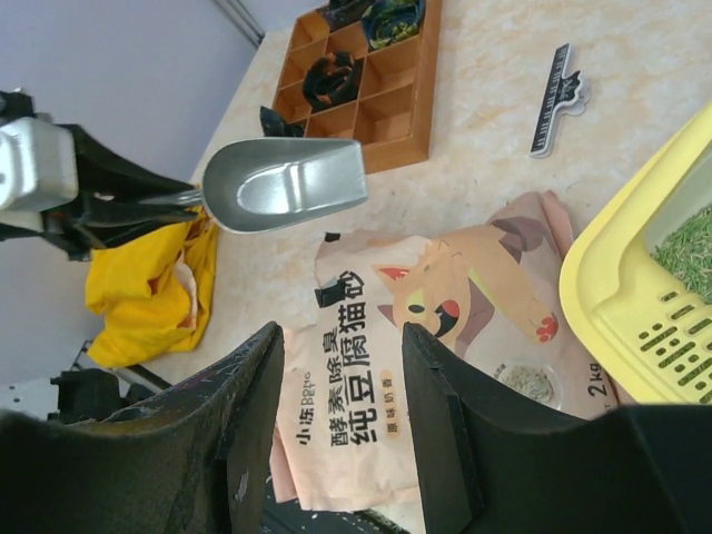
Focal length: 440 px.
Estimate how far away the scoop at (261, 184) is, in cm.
36.8
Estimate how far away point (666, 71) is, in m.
0.428
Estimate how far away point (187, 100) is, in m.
0.881
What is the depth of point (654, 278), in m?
0.285
